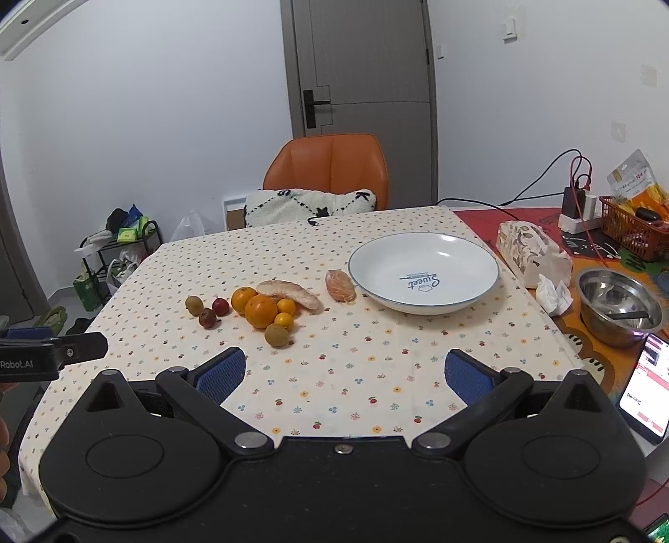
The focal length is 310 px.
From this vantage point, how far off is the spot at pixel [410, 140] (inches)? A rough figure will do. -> 69 inches.
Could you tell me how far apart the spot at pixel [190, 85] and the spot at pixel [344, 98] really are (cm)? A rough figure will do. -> My estimate is 93 centimeters.
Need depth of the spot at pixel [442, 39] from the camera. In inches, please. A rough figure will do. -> It's 52 inches away.
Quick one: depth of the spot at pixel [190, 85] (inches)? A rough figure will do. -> It's about 57 inches away.
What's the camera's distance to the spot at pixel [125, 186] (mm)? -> The depth is 1650 millimeters.
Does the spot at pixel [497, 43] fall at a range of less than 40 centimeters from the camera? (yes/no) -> No.
